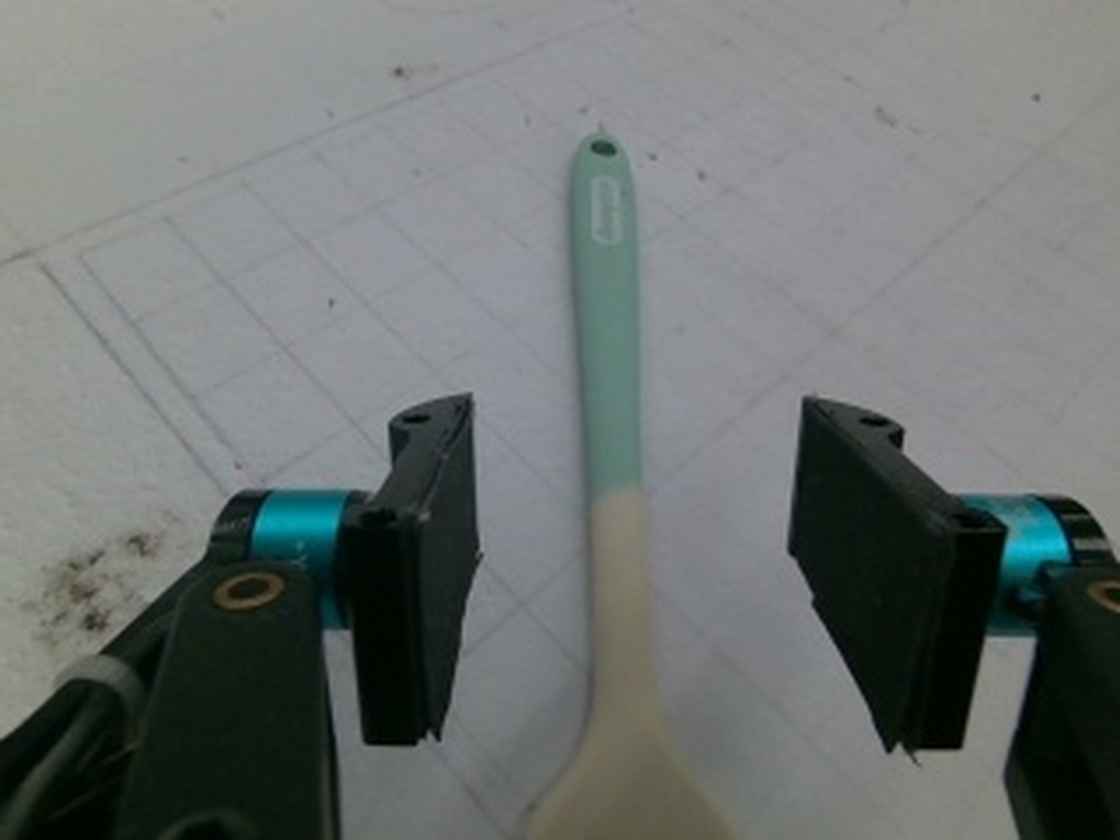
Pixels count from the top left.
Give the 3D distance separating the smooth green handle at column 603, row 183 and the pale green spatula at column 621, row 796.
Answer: 13.9 centimeters
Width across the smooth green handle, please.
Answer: 1.4 centimeters
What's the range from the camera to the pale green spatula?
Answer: 11.4 centimeters
